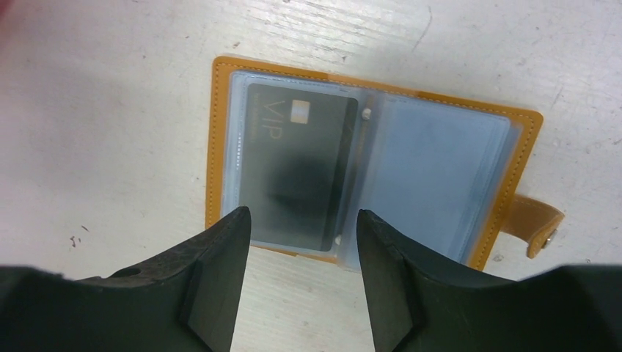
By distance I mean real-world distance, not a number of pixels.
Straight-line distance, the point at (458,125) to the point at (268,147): 4 inches.
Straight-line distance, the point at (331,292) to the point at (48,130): 8 inches.
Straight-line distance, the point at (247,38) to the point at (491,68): 5 inches.
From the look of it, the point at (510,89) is 6 inches from the camera.
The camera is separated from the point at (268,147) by 6 inches.
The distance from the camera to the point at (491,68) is 6 inches.
